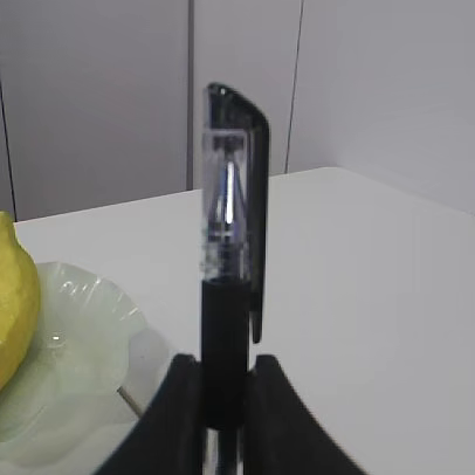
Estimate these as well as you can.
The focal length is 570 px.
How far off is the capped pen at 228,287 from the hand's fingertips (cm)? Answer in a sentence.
The distance separating the capped pen at 228,287 from the fingertips is 2.5 centimetres.

